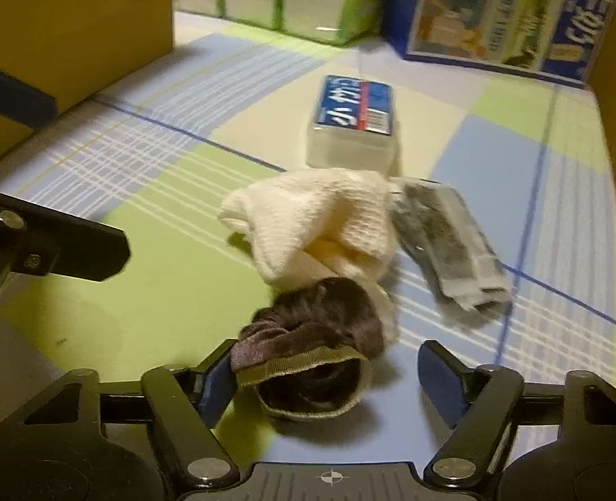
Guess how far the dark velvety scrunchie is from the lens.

around 4.8 inches

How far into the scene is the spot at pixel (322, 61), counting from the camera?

around 15.1 inches

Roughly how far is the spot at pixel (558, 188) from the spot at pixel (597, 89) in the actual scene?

around 14.0 inches

